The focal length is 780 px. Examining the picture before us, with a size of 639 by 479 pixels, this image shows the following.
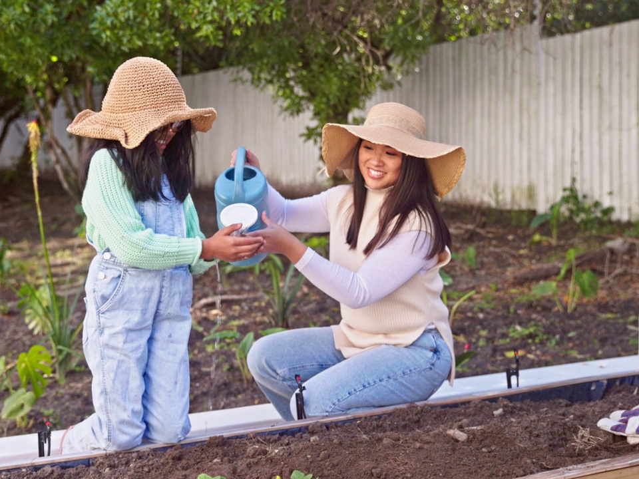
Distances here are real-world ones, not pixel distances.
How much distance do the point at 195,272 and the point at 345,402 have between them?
0.62m

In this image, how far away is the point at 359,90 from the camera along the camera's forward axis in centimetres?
721

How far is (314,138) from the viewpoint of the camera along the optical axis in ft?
26.2

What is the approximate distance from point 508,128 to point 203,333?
5.71 meters

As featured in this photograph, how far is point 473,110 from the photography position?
9445 millimetres

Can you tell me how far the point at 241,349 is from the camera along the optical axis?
350 centimetres

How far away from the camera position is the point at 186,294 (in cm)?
236

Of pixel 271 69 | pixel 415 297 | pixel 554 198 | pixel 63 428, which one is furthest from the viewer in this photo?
pixel 554 198

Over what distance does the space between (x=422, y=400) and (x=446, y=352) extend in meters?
0.18

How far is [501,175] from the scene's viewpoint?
912cm

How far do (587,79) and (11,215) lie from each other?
290 inches

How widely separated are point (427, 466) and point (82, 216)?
7.24 metres

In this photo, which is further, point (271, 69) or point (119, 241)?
point (271, 69)

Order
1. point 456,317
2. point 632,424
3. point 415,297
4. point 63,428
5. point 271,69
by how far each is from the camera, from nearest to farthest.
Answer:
point 632,424, point 415,297, point 63,428, point 456,317, point 271,69

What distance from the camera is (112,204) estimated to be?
2.15 m

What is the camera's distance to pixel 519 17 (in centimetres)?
655

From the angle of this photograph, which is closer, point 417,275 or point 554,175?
point 417,275

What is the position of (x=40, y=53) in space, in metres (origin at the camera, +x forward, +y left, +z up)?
(5.90, 2.13, 1.42)

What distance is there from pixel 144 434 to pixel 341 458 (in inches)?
25.8

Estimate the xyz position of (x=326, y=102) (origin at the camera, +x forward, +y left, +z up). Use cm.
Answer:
(709, -6, 124)

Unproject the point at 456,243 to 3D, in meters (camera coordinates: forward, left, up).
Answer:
(7.11, -1.24, -0.03)

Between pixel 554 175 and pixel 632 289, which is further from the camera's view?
pixel 554 175

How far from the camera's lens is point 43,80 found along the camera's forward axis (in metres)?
7.25
